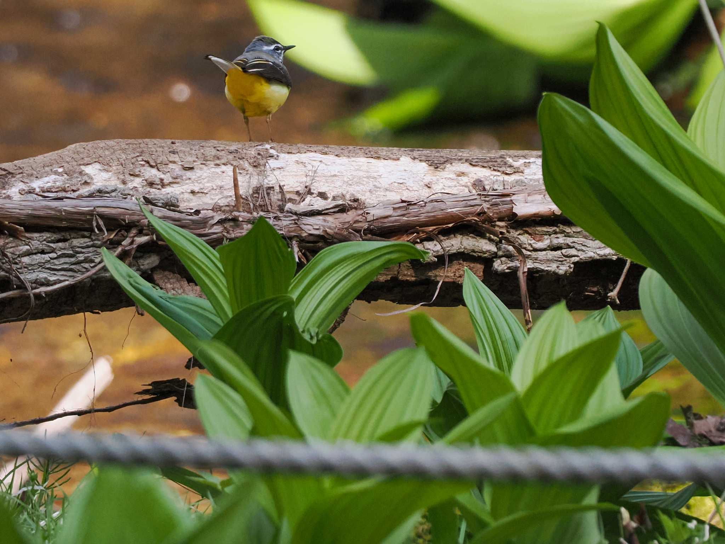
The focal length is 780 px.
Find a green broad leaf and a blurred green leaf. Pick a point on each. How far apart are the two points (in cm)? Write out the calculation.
Green broad leaf: pixel (263, 426), depth ~ 68.1 cm
Blurred green leaf: pixel (471, 377), depth ~ 71.9 cm
Offset across the image ~ 19.1 cm
Depth offset = 71.9 - 68.1 = 3.8 cm
Total distance = sqrt(offset across the image**2 + depth offset**2) = sqrt(19.1**2 + 3.8**2) = 19.5 cm
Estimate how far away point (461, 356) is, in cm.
70.9
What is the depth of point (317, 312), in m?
0.902
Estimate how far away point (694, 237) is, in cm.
77.5
